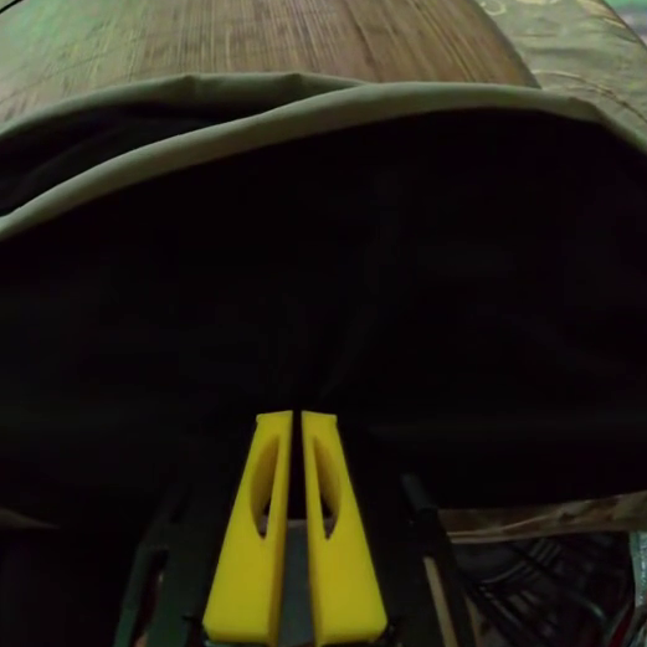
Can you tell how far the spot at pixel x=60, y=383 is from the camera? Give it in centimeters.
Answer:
17.7 centimeters
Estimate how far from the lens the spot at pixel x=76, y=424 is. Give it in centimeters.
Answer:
16.6 centimeters
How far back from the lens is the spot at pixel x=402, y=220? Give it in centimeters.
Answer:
19.9 centimeters
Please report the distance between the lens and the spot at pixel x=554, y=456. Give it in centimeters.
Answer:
17.9 centimeters
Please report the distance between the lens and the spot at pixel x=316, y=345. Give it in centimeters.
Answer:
19.2 centimeters
